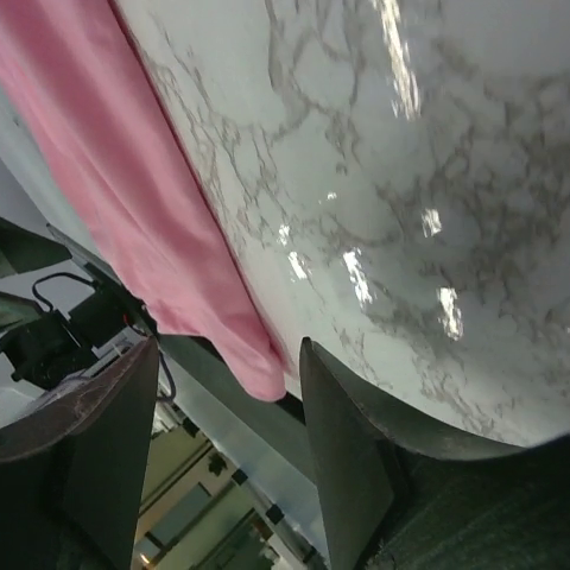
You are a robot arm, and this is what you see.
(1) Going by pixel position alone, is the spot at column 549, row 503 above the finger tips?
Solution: No
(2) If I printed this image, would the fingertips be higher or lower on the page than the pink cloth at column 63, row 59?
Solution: Lower
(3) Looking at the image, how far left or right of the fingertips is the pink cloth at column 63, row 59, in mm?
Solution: Left 63 millimeters
